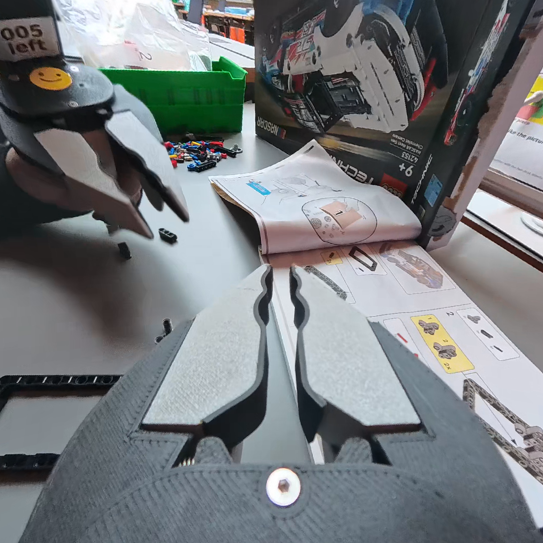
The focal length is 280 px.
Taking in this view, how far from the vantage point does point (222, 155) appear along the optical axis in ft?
1.673

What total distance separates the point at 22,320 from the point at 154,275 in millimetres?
105

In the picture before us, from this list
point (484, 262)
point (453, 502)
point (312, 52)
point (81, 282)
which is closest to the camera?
point (453, 502)

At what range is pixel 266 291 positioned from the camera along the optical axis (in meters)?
0.112

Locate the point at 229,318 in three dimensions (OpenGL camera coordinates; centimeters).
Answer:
(-1.4, -1.7, -9.7)

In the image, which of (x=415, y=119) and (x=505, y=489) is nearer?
(x=505, y=489)

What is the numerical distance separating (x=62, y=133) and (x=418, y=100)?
33.7 centimetres

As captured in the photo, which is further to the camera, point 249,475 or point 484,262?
point 484,262

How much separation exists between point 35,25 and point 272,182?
273 mm

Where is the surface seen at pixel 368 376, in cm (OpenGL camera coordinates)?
(2.6, -2.9, -7.3)

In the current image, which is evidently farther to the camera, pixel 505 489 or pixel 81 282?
pixel 81 282

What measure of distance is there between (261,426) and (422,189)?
307mm

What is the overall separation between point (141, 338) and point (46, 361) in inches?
2.50

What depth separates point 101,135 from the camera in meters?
0.241

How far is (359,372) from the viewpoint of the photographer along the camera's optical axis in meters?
0.074

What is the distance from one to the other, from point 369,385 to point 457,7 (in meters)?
0.359

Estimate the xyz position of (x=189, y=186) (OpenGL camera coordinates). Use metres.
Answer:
(-0.118, 0.121, -0.427)

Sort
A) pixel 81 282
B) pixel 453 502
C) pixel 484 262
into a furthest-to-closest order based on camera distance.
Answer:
1. pixel 484 262
2. pixel 81 282
3. pixel 453 502

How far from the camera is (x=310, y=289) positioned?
0.369ft

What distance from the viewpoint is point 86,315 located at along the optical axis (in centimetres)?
24.0

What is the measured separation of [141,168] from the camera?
0.724 ft

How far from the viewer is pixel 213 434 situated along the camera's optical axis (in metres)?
0.062

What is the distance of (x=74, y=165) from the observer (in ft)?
0.648
